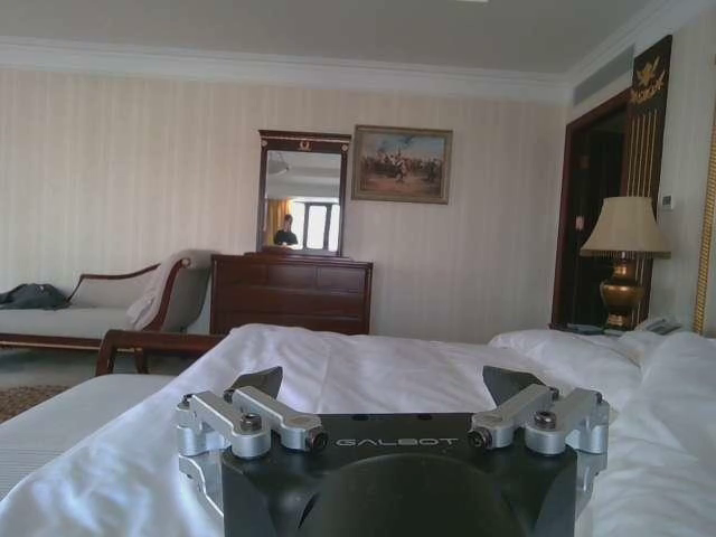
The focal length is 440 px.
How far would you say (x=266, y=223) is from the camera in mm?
3616

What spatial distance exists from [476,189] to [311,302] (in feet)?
5.53

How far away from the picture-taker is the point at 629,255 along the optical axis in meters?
2.42

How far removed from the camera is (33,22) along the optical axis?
10.566 ft

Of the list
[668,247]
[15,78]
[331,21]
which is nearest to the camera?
[668,247]

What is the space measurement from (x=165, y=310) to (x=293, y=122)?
1.82m

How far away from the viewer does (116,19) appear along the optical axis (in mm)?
3107

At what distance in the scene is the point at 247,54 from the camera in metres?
3.56

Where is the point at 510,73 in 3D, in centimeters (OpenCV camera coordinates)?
(125.0, -167.8, 364.3)

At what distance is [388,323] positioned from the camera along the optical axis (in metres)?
3.73

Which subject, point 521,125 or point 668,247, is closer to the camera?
point 668,247

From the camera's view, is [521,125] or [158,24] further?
[521,125]

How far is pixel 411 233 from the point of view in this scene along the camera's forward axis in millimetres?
3702

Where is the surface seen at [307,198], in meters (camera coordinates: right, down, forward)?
(-0.437, -0.627, 3.622)

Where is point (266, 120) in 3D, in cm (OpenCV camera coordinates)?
(-77.1, -127.6, 362.4)

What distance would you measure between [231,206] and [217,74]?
108.6 centimetres

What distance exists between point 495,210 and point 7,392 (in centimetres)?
362.8

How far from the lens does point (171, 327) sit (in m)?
3.08

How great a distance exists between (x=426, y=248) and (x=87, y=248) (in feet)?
9.23

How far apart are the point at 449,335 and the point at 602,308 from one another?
124.3 centimetres

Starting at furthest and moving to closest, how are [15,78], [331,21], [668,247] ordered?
[15,78]
[331,21]
[668,247]

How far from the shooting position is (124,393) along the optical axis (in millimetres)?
1399
